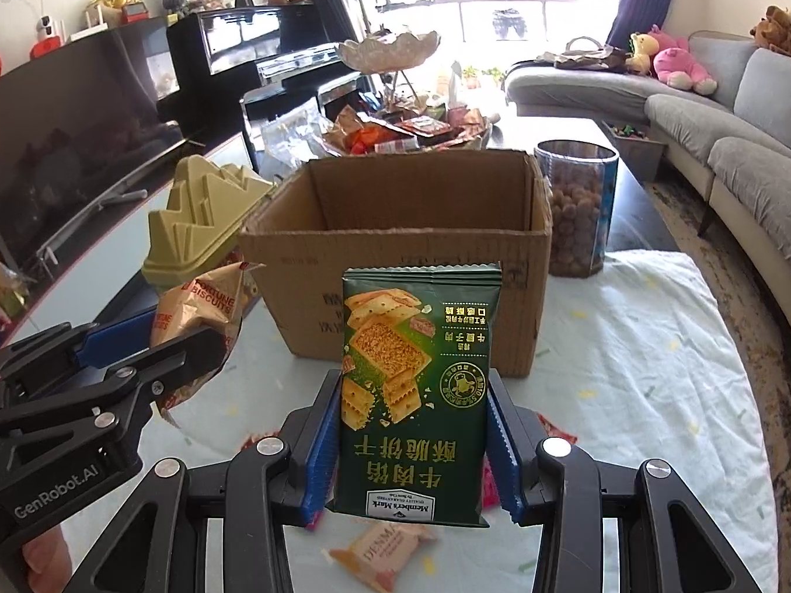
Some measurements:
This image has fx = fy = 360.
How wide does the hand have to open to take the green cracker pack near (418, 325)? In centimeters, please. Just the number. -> 4.3
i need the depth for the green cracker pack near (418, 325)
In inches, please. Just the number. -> 4.3
